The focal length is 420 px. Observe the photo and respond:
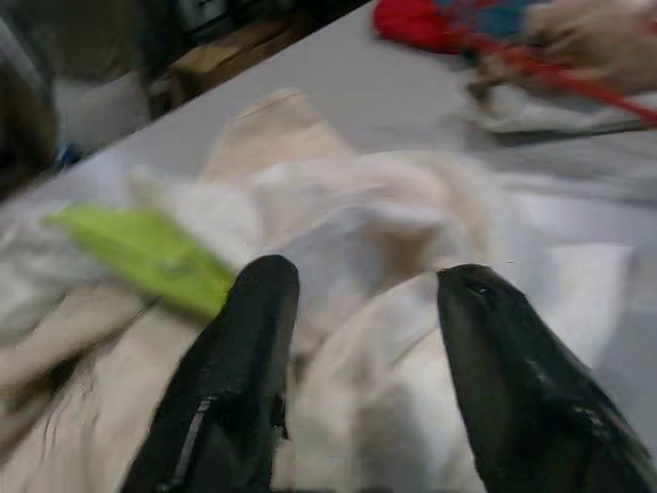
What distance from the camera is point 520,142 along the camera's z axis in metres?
0.32

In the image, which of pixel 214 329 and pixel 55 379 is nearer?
pixel 214 329

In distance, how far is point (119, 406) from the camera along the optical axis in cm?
19.2

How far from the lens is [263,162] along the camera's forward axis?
14.35 inches

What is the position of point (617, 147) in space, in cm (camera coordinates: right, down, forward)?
(19.8, -6.9, 28.5)

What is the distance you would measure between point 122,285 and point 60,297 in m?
0.04

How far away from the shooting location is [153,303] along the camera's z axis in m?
0.23

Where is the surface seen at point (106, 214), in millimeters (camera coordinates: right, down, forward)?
(-134, -20, 248)

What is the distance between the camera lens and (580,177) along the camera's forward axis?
0.27 m

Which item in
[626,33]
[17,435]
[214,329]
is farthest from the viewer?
[626,33]

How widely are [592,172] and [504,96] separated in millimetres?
91

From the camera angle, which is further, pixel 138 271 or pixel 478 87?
pixel 478 87

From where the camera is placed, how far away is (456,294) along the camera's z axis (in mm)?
88

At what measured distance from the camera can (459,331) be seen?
0.09m

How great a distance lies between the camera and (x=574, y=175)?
27.5cm

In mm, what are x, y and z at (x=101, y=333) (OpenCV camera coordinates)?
(-123, 46, 223)

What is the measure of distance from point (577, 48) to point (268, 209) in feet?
0.82

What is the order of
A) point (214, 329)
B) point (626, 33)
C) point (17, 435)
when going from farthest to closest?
point (626, 33), point (17, 435), point (214, 329)

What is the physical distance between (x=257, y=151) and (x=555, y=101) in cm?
24.7

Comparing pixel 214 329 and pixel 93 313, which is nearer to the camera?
pixel 214 329

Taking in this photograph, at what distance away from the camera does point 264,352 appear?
0.07 m

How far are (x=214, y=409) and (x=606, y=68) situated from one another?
0.34 metres

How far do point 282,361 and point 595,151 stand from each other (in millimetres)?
299
